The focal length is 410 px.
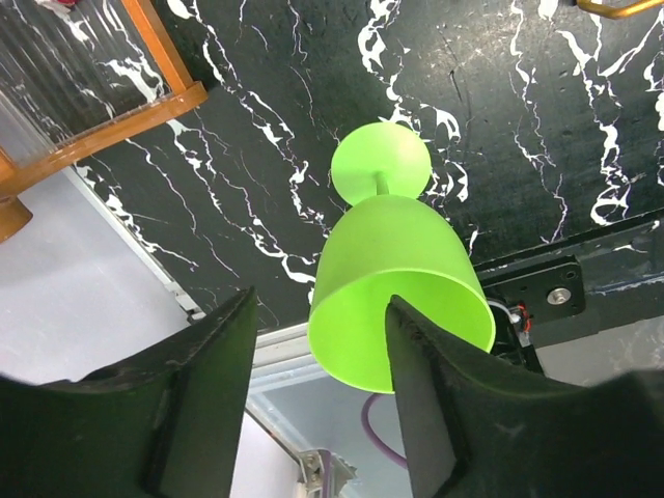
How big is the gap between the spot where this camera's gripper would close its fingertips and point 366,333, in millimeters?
75

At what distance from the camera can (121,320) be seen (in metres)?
0.389

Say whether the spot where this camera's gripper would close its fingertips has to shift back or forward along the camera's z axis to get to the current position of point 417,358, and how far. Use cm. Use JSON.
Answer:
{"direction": "back", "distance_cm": 4.8}

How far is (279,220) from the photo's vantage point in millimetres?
343

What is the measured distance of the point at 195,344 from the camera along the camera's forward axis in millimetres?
94

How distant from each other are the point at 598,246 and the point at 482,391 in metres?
0.352

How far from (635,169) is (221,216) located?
323 mm

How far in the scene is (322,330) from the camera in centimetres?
19.2

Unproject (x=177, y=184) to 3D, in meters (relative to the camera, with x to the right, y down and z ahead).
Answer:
(-0.118, -0.055, 0.327)

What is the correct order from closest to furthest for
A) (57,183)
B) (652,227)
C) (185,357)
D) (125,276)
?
(185,357), (652,227), (57,183), (125,276)

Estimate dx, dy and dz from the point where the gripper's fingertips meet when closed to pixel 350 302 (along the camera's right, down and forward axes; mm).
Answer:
(16, 8, 68)

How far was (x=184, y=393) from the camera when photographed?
7.8 cm

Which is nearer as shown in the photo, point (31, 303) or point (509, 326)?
point (31, 303)

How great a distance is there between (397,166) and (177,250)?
208 millimetres

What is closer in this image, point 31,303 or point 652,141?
point 652,141

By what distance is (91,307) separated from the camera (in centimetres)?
36.1

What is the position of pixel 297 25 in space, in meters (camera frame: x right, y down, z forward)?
(-0.017, -0.142, 0.253)

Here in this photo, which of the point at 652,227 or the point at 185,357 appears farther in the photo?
the point at 652,227

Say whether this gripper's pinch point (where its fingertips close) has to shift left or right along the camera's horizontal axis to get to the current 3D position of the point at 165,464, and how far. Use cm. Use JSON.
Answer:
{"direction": "left", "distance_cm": 2.6}

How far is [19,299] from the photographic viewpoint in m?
0.304

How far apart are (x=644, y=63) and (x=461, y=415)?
0.298 m

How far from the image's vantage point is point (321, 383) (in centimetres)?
48.5

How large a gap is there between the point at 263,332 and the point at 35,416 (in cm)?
39.7

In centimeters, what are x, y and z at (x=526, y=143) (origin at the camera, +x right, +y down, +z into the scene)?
(14.6, -7.8, 29.1)

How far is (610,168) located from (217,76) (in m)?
0.292

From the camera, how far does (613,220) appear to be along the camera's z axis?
325 millimetres

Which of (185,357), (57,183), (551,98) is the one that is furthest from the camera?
(57,183)
